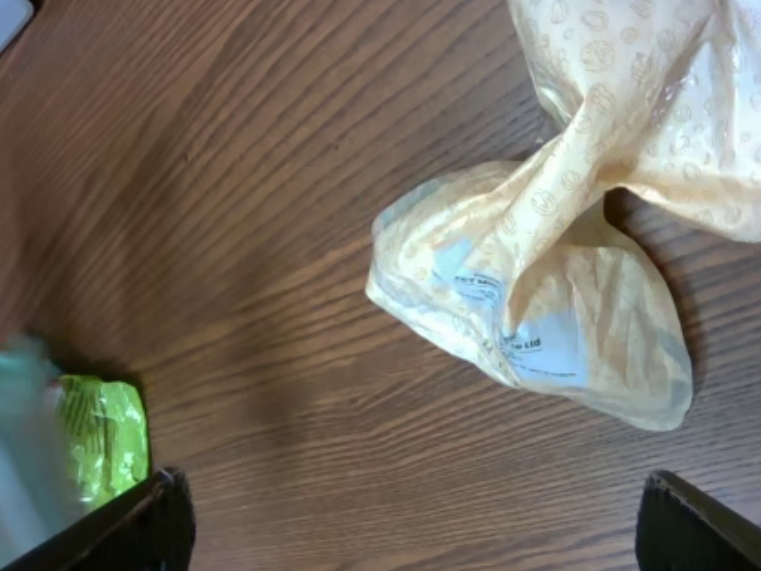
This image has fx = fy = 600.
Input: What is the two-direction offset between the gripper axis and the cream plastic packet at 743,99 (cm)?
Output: right: 9.1 cm / up: 5.1 cm
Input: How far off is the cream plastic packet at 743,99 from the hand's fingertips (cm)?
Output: approximately 14.4 cm
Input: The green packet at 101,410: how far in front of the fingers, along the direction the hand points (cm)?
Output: approximately 26.7 cm
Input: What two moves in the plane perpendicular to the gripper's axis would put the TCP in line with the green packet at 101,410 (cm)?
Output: left: 21.9 cm / down: 17.8 cm
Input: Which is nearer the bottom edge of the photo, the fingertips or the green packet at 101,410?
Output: the fingertips
